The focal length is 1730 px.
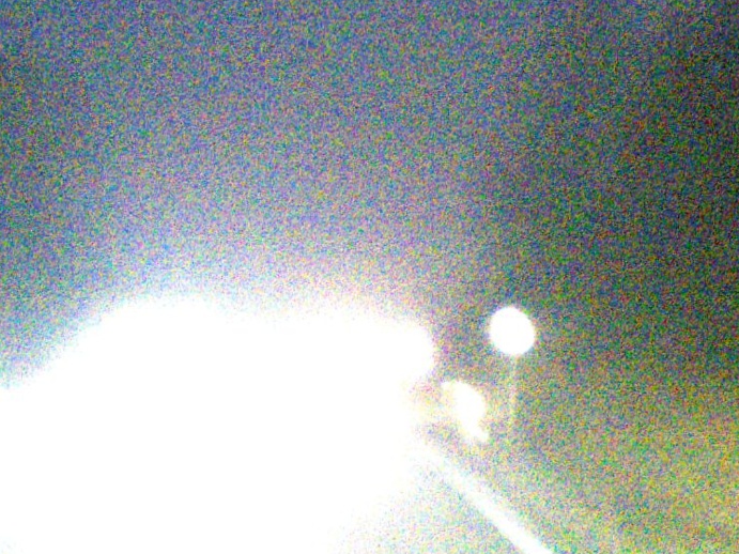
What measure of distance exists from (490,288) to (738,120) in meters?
8.09

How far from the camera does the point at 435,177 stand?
36.2 meters

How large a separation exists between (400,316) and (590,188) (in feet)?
15.4

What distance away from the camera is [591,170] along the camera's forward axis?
35853mm

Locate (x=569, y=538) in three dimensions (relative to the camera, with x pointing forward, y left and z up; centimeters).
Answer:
(1721, -201, -250)

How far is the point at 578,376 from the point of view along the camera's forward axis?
35.9 meters

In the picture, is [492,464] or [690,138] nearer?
[492,464]

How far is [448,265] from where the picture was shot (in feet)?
119

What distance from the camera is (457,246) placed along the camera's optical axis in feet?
119

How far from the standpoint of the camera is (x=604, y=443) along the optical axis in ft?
117

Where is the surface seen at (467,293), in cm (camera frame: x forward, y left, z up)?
(3623, -207, -34)

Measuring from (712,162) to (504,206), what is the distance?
26.1 ft

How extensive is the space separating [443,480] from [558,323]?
3.94 metres

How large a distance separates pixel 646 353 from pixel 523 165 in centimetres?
453

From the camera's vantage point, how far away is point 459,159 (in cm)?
3605

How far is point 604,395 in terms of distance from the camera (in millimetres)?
35910

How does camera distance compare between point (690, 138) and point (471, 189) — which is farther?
point (690, 138)

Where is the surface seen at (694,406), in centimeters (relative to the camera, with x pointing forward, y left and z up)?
(3282, -620, -236)

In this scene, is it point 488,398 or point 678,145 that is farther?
point 678,145

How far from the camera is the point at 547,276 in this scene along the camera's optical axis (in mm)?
36073

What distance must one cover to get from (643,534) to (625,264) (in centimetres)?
1898
